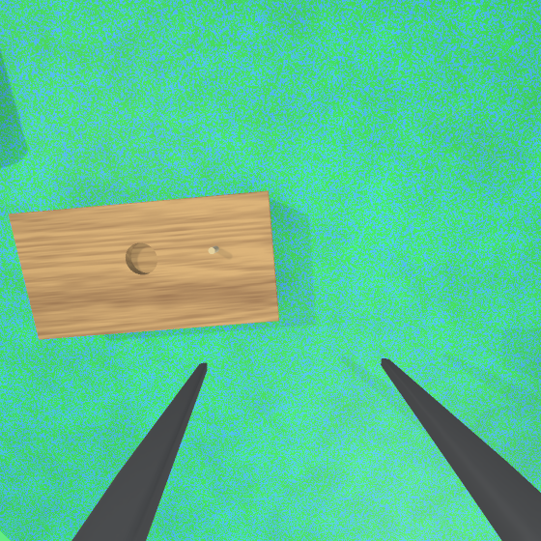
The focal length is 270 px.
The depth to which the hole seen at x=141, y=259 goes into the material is 0.7 cm.
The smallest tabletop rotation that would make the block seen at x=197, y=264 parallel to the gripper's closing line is 4°.
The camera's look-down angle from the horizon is 80°.
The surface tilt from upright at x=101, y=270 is 90°.
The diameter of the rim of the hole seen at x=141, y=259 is 2.2 cm.
